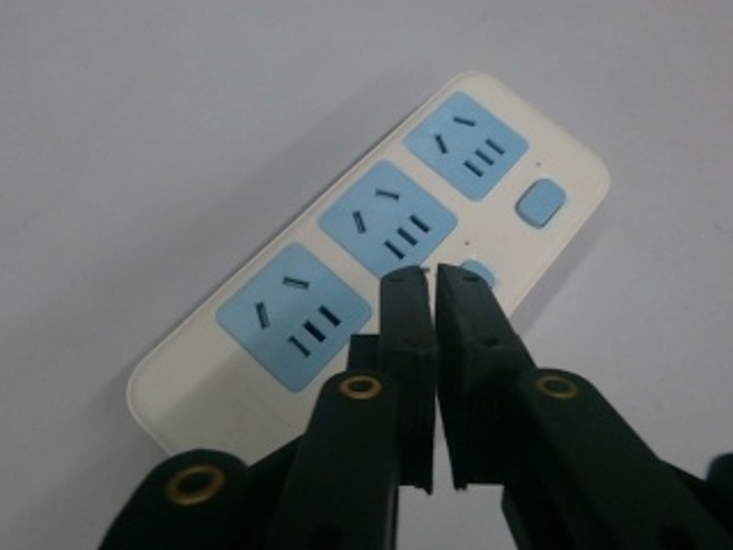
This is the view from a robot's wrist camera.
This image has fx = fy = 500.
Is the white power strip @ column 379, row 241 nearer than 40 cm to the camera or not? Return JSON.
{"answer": true}

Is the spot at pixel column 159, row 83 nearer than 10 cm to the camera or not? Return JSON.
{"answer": false}

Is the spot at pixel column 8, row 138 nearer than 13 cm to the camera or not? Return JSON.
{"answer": false}

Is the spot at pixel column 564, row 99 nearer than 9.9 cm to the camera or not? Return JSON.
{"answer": false}

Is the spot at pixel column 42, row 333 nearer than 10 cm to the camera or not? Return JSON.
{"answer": false}

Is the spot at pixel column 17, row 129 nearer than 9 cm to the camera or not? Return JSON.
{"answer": false}

